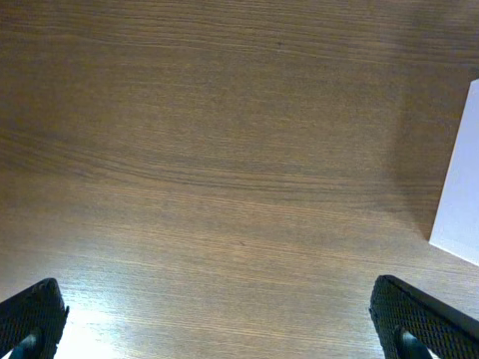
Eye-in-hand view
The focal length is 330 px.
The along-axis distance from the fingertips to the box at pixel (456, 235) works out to 7.9 inches.
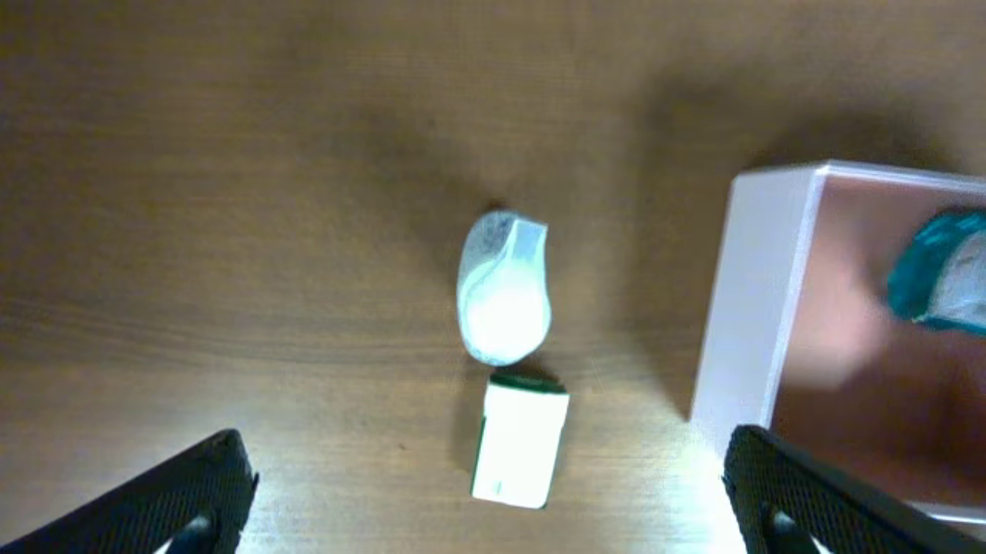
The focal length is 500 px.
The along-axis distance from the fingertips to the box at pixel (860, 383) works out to 9.1 inches.
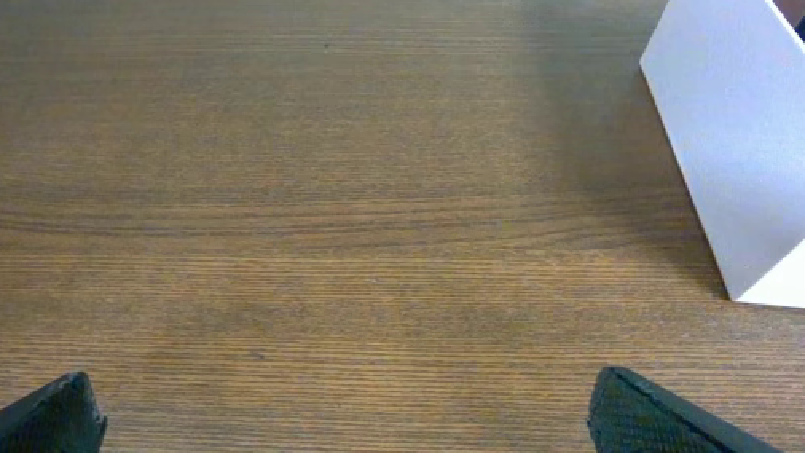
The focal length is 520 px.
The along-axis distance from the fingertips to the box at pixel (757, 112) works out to 6.0 inches.
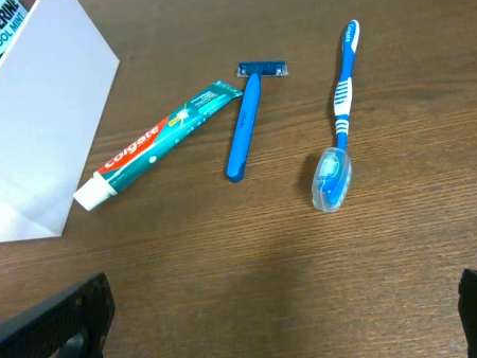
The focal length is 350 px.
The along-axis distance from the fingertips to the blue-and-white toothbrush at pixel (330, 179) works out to 4.5 inches.
